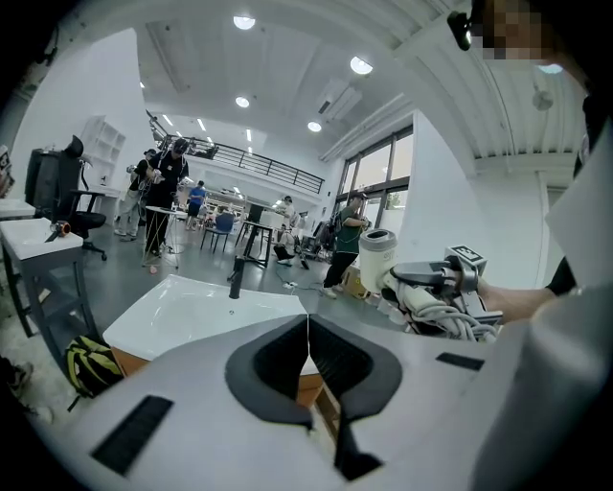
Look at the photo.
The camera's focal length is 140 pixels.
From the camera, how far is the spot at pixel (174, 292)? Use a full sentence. The estimated depth of the spot at pixel (174, 292) from the camera is 40.0 centimeters.
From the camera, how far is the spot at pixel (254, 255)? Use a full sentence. The estimated depth of the spot at pixel (254, 255) from the camera is 308.5 centimeters.
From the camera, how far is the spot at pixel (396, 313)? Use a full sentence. The estimated depth of the spot at pixel (396, 313) from the camera is 165.3 centimeters.
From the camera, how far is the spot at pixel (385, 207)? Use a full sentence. The estimated depth of the spot at pixel (385, 207) from the camera is 336.7 centimeters.
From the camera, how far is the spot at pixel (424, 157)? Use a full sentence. The estimated depth of the spot at pixel (424, 157) from the camera is 212.7 centimeters.
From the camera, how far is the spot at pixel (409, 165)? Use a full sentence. The estimated depth of the spot at pixel (409, 165) from the camera is 280.7 centimeters.
